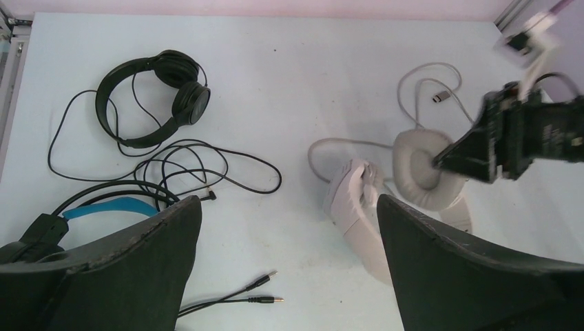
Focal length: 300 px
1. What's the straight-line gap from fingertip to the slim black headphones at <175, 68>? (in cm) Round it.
41 centimeters.
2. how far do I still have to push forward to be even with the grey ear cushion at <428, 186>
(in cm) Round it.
15 centimeters.
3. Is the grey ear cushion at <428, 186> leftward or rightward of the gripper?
Right.
